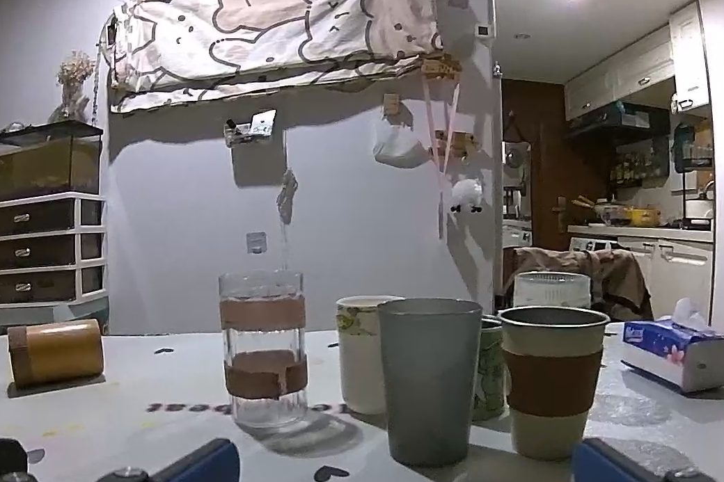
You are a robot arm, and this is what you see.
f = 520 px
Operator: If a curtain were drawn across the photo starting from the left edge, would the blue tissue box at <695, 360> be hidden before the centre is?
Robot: no
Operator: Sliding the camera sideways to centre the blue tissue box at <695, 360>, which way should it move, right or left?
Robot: right
